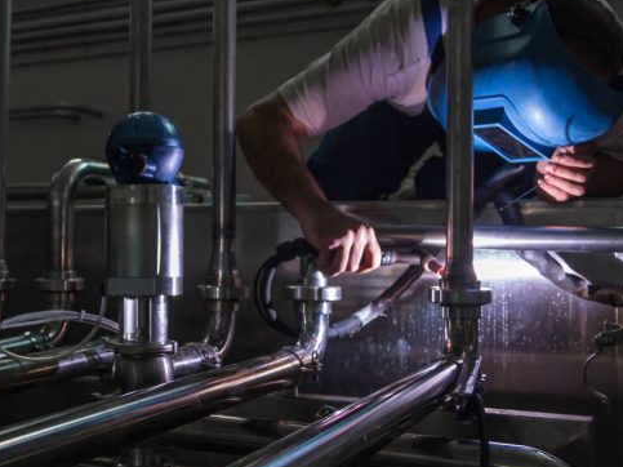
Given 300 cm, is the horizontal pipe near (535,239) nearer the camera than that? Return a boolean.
True
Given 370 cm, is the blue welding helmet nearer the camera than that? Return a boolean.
True
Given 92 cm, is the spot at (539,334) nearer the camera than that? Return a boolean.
False
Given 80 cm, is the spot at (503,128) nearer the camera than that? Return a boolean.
False
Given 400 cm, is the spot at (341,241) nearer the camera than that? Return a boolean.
True
